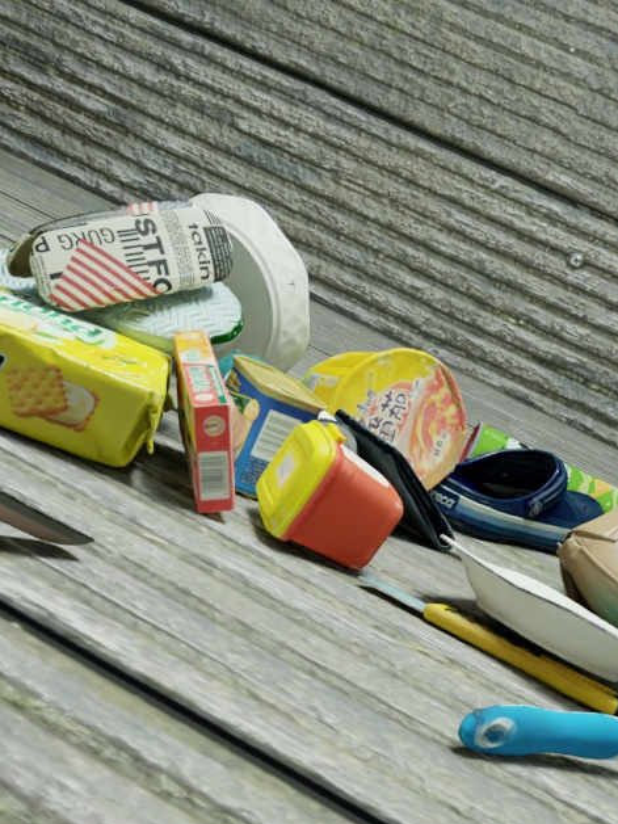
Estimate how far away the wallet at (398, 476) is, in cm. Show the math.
Edges: (337, 410), (447, 551)
Real span across the line of sight ≈ 14.8 cm
Span in the image = √((447 − 337)² + (551 − 410)²) = 179 px
Focal length ≈ 1200 px
Distance = focal length × real span ÷ span in the image = 1200 × 14.8 ÷ 179 = 99.2 cm
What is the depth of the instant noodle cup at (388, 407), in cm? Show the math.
Edges: (318, 362), (452, 470)
Real span across the line of sight ≈ 15.8 cm
Span in the image = √((452 − 318)² + (470 − 362)²) = 172 px
Distance = focal length × real span ÷ span in the image = 1200 × 15.8 ÷ 172 = 110.2 cm
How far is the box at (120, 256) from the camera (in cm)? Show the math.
Edges: (10, 273), (226, 229)
Real span across the line of sight ≈ 16.7 cm
Span in the image = √((226 − 10)² + (273 − 229)²) = 220 px
Distance = focal length × real span ÷ span in the image = 1200 × 16.7 ÷ 220 = 91.1 cm
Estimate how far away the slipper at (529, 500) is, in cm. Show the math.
Edges: (435, 501), (598, 501)
Real span across the line of sight ≈ 16.3 cm
Span in the image = 598 − 435 = 163 px
Distance = focal length × real span ÷ span in the image = 1200 × 16.3 ÷ 163 = 120.0 cm
